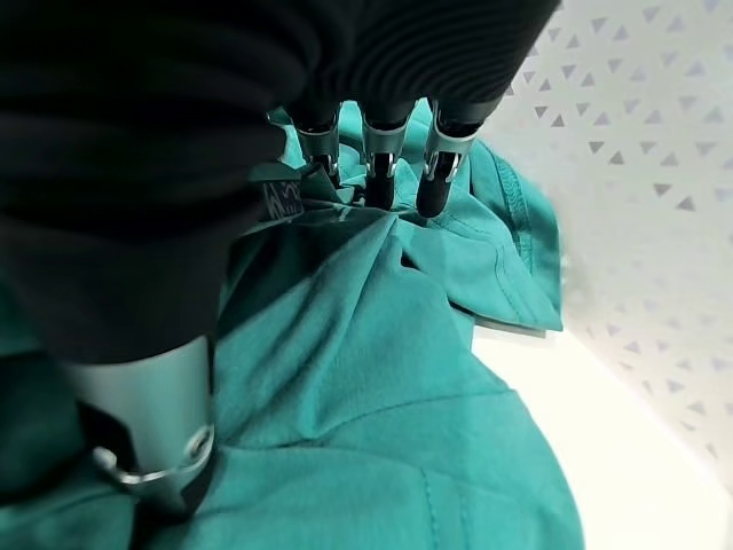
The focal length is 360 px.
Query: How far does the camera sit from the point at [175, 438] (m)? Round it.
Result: About 0.07 m.
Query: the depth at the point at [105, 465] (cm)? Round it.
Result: About 7 cm.
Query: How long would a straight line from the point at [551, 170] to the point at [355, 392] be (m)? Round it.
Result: It comes to 0.16 m.
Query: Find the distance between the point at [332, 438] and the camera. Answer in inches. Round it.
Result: 4 in, roughly.
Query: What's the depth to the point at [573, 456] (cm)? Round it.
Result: Looks like 16 cm.
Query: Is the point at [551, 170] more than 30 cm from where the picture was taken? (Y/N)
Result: N
